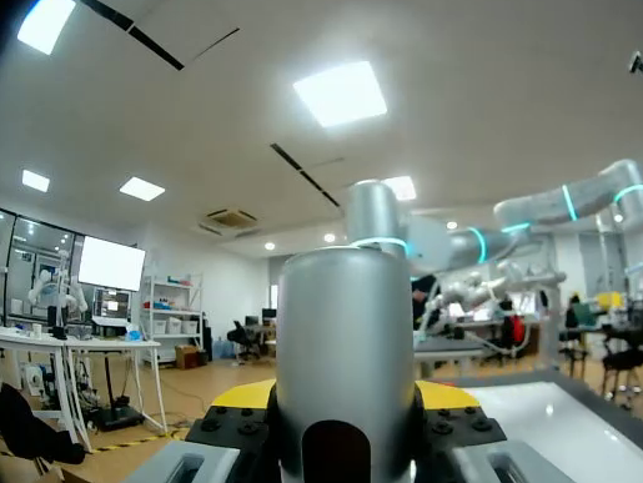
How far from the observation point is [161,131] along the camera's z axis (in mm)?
2158

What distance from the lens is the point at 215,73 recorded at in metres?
1.629

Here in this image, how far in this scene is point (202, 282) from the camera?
489.3 cm

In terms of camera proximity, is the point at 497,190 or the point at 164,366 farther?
the point at 164,366

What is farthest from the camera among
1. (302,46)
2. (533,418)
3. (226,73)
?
(226,73)

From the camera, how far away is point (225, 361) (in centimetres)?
457.9

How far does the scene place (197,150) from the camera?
2.549 m

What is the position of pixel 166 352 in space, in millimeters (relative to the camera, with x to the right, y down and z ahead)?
(-2768, 1822, 3753)

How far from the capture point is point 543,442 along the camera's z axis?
19.5cm

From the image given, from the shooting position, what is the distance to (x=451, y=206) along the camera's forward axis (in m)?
3.750

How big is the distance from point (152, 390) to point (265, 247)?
3.778m

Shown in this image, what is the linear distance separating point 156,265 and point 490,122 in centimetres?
528.5

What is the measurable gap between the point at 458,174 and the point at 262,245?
159.55 inches

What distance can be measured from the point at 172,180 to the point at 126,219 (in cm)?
201.5

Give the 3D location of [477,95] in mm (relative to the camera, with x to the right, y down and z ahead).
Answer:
(1254, -1289, 1703)

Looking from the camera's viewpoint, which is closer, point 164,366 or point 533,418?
point 533,418

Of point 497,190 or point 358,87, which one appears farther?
point 497,190

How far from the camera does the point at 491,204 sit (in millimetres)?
3485

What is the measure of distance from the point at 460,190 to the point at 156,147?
3854 millimetres

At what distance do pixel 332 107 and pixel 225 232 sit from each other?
3692 mm

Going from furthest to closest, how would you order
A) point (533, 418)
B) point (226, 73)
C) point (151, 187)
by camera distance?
point (151, 187) > point (226, 73) > point (533, 418)

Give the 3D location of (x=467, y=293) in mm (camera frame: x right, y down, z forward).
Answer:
(998, 346, 1593)

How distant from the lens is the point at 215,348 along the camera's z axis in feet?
15.387
